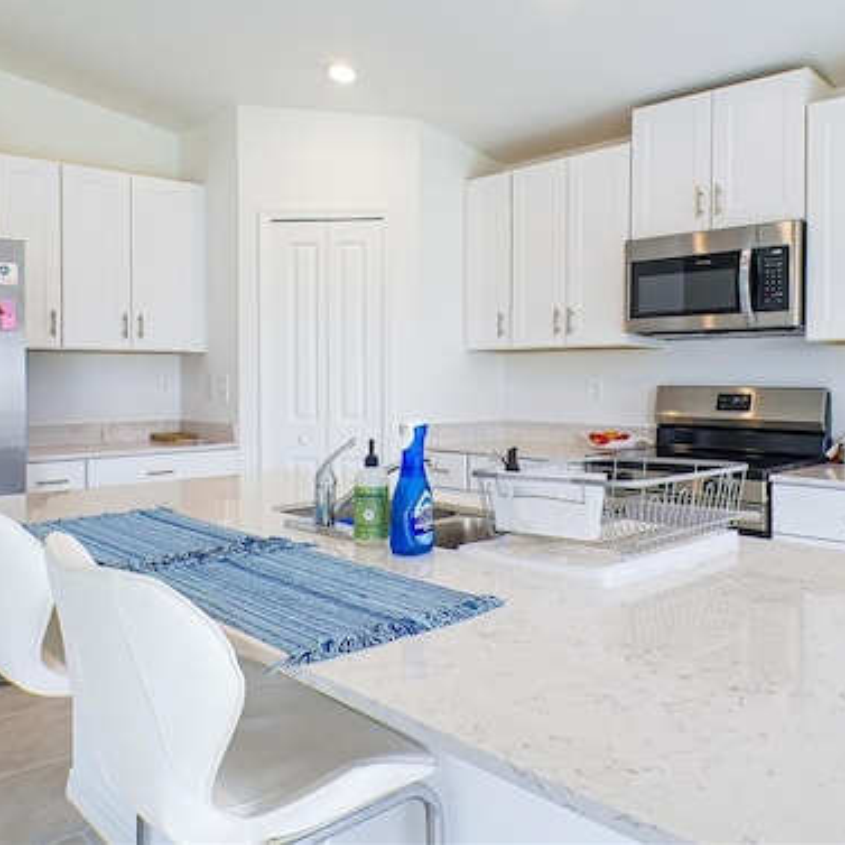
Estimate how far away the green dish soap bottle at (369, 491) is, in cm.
157.4
